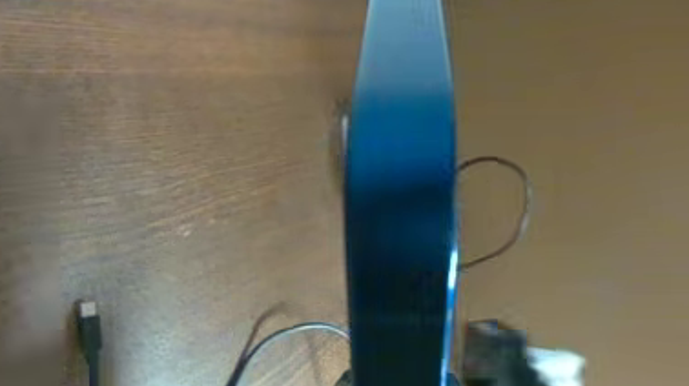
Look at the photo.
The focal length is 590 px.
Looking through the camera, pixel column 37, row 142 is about 31 centimeters away.
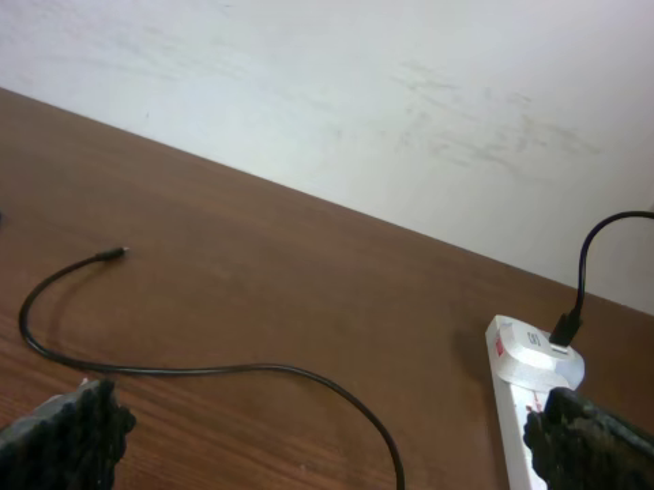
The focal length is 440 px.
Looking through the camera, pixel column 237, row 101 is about 61 centimeters away.
